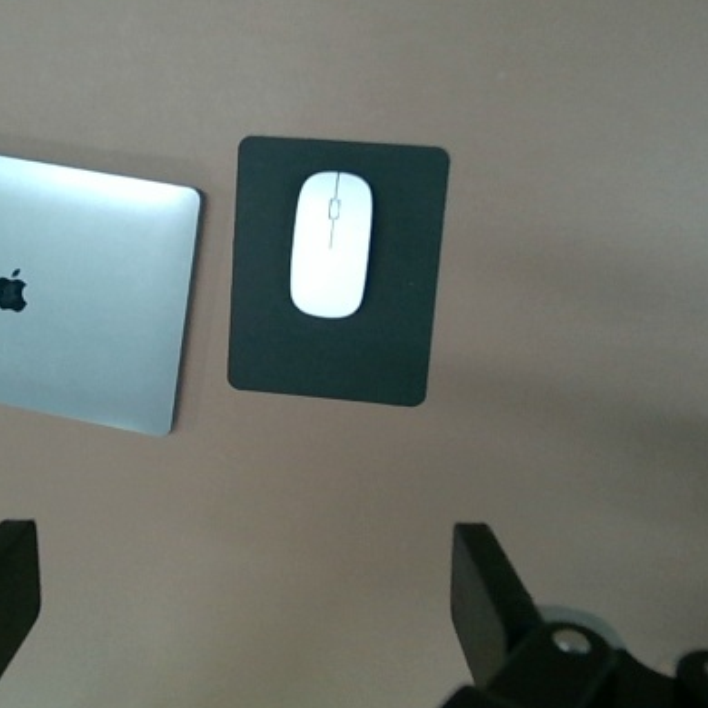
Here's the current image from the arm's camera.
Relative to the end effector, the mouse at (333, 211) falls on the right.
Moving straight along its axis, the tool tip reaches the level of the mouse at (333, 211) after 378 millimetres.
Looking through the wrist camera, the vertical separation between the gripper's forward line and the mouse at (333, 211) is 91 millimetres up.
